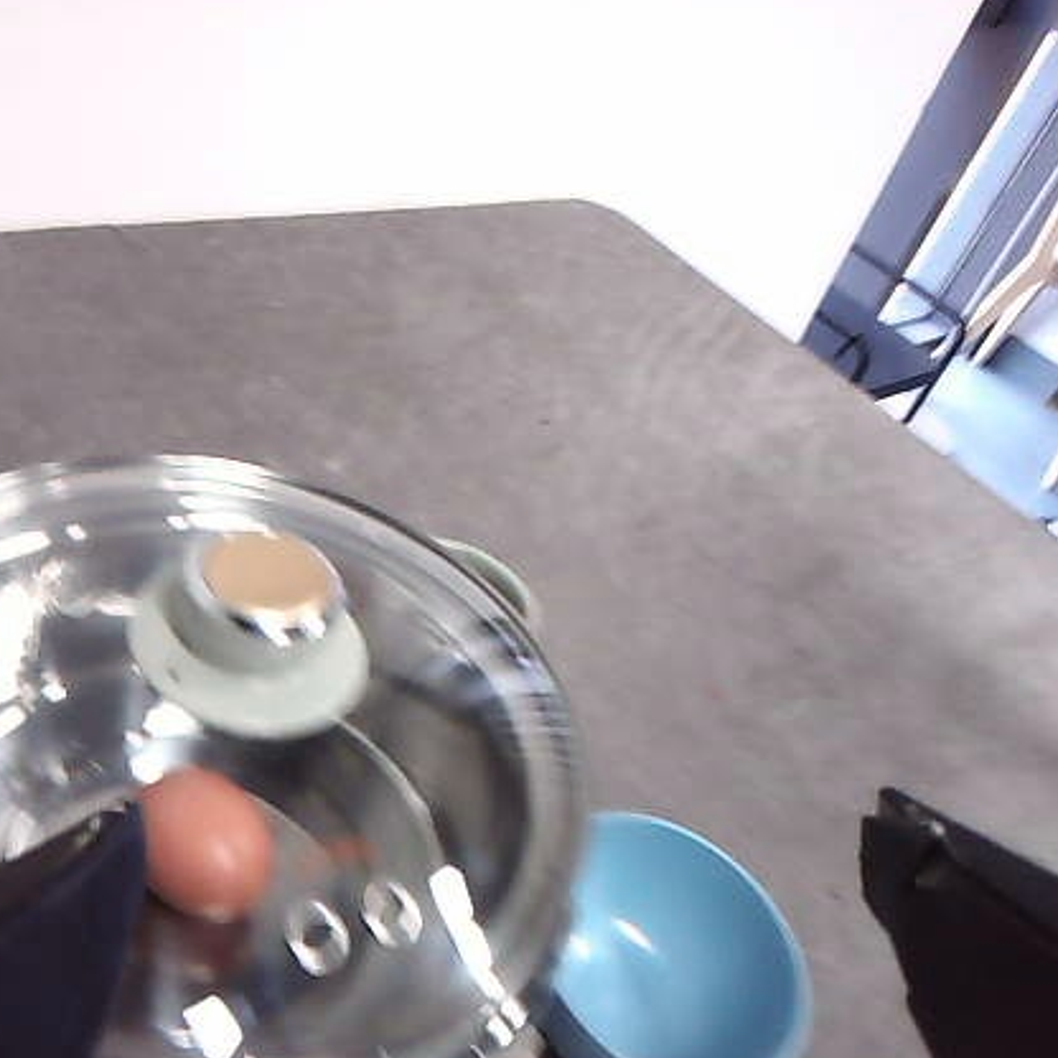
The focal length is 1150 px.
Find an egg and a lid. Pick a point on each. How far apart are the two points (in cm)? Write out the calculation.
Egg: pixel (209, 838), depth ≈ 40.3 cm
Lid: pixel (72, 634), depth ≈ 40.7 cm
Difference across the image ≈ 8.6 cm
Depth difference = 40.7 - 40.3 = 0.4 cm
Total distance = √(difference across the image² + depth difference²) = √(8.6² + 0.4²) = 8.6 cm
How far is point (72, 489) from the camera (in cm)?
42.0
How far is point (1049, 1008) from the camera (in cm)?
9.7
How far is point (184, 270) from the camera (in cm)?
82.1
